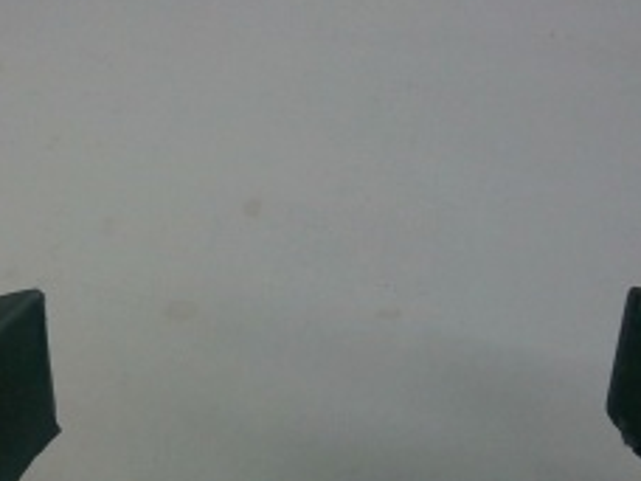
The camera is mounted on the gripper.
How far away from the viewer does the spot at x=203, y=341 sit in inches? 6.5
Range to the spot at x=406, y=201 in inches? 7.6
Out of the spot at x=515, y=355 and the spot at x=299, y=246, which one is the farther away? spot at x=299, y=246
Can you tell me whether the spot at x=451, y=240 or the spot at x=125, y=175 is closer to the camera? spot at x=451, y=240
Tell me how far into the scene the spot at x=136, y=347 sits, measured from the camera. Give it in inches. 6.5
